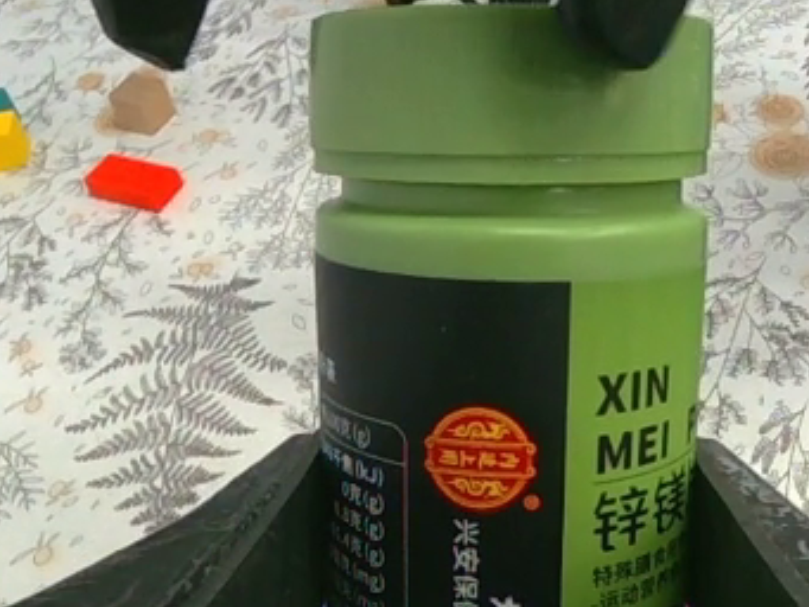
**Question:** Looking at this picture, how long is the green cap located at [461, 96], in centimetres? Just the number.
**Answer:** 5

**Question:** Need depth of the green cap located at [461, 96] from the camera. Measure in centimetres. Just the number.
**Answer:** 10

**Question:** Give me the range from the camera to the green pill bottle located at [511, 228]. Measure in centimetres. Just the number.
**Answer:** 11

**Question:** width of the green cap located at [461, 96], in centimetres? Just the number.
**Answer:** 2

